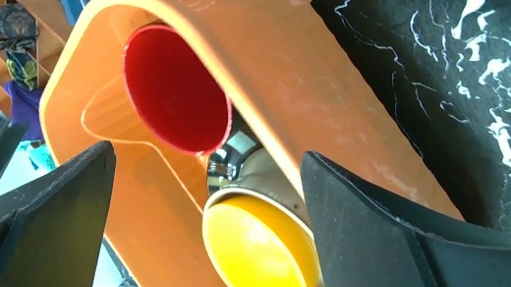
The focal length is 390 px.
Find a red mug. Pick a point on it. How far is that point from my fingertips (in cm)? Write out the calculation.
Where the fingertips would meet: pixel (203, 158), depth ≈ 14.9 cm
Red mug: pixel (175, 89), depth ≈ 33.2 cm
Ahead = object depth - fingertip depth = 33.2 - 14.9 = 18.3 cm
Right of the fingertips ≈ -2.6 cm
Down from the fingertips ≈ -3.5 cm
Distance = sqrt(ahead^2 + right^2 + down^2) = sqrt(18.3^2 + (-2.6)^2 + (-3.5)^2) = 18.8 cm
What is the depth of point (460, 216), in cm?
29.3
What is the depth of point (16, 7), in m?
0.56
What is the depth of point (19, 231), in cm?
7.7
